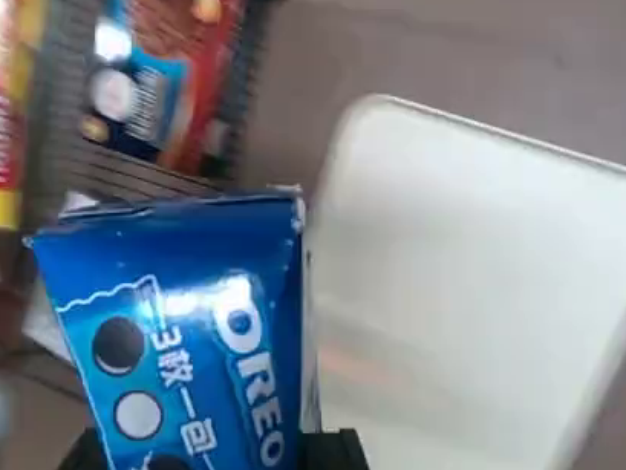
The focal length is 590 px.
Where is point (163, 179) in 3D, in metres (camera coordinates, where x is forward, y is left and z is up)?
(0.540, 0.139, 0.051)

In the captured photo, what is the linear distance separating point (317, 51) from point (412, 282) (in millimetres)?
207

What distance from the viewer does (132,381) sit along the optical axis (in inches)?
4.25

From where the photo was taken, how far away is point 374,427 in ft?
1.711

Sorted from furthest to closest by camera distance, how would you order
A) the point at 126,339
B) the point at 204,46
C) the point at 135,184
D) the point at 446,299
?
the point at 135,184
the point at 446,299
the point at 204,46
the point at 126,339

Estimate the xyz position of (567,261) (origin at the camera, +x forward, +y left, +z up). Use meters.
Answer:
(0.474, -0.195, -0.021)

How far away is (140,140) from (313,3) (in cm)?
18.0

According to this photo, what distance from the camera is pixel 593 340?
476 mm

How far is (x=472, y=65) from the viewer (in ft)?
1.562

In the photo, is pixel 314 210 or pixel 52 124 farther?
pixel 52 124

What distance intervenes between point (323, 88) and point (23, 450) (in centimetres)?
49.4

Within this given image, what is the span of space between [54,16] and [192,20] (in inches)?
6.61

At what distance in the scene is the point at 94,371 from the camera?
0.108 metres

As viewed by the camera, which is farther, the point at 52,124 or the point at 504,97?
the point at 52,124

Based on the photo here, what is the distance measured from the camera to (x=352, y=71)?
496 millimetres

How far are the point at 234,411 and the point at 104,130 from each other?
1.397 feet

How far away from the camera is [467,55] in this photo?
476 mm

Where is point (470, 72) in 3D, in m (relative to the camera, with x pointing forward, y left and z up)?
(0.477, -0.121, 0.125)

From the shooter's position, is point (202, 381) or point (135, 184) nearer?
point (202, 381)

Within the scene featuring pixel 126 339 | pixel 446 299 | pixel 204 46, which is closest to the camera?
pixel 126 339

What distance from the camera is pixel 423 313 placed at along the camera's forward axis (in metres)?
0.502

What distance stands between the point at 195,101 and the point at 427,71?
0.186 meters

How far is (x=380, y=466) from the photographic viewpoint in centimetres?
52.3
